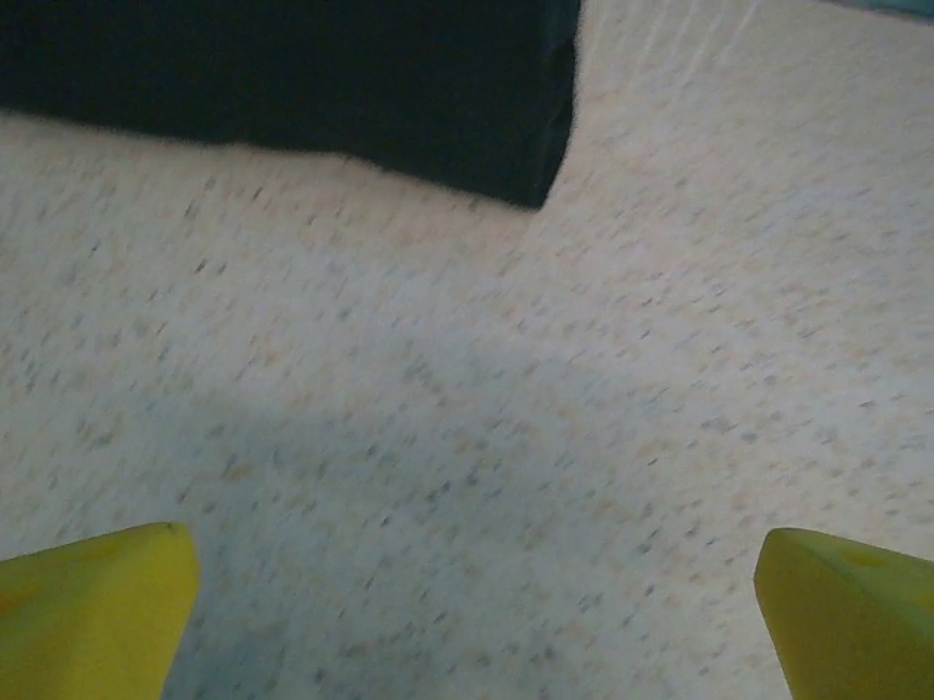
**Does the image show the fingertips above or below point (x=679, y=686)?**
above

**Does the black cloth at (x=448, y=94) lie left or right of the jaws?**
left

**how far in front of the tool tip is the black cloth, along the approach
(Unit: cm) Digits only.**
14.8

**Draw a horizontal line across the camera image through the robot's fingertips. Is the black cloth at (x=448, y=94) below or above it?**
above

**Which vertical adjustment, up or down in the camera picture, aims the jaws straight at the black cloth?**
up

